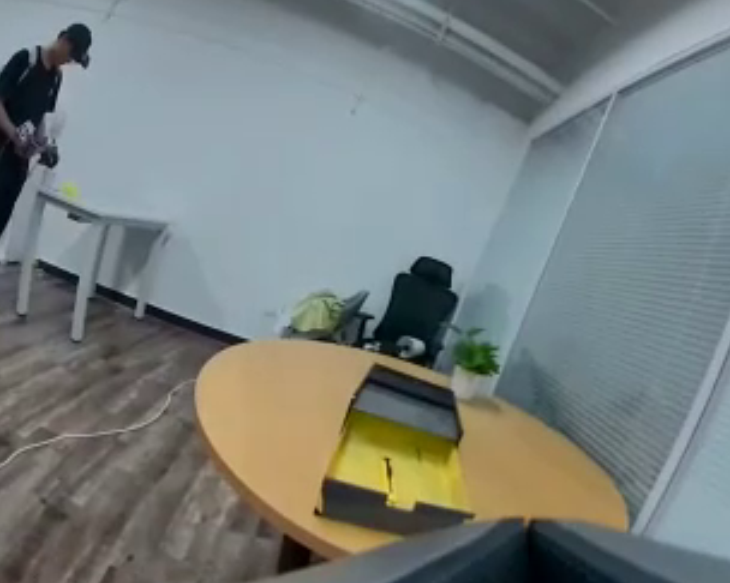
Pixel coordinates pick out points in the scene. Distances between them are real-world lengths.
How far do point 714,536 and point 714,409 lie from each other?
0.297 meters

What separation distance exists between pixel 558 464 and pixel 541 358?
0.700 meters

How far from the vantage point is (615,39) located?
1799mm

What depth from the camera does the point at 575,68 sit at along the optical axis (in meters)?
2.306

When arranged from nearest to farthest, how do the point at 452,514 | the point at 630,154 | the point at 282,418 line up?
the point at 452,514, the point at 282,418, the point at 630,154

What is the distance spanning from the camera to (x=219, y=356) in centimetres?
80.2

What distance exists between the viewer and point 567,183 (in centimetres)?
172.5

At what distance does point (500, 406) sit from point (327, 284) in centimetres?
208.5

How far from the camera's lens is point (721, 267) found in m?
0.624

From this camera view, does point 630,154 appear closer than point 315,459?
No

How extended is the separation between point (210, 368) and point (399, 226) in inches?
93.84

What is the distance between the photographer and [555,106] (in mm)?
2376

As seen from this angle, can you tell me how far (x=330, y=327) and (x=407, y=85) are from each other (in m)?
2.020

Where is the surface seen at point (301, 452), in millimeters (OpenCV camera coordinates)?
(-105, 234, 538)

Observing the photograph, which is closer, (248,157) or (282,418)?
(282,418)

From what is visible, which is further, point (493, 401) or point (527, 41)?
point (527, 41)

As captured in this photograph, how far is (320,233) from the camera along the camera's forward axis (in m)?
2.978

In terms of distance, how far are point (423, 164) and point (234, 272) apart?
1.698 meters

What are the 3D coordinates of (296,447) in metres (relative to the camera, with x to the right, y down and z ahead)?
(-0.113, 0.229, 0.546)

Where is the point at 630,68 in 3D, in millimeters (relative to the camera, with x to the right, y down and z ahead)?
(1283, -1292, 1466)

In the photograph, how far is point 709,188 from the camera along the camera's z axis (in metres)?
0.744

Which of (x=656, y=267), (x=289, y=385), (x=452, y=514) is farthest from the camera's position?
(x=656, y=267)

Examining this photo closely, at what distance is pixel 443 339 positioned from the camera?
8.956ft
